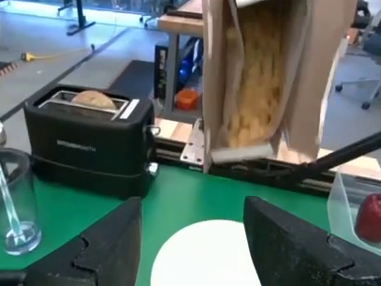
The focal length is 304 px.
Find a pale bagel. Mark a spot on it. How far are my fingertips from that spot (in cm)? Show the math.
Where the fingertips would meet: at (194, 211), depth ≈ 11.0 cm
Pale bagel: at (93, 100), depth ≈ 54.6 cm
Forward = object depth − fingertip depth = 54.6 − 11.0 = 43.6 cm
Right of the fingertips ≈ -14.1 cm
Down from the fingertips ≈ -12.2 cm
Straight-line distance = √(forward² + right² + down²) = √(43.6² + (-14.1)² + (-12.2)²) = 47.4 cm
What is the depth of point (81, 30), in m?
4.523
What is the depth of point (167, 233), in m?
0.517
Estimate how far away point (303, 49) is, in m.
0.208
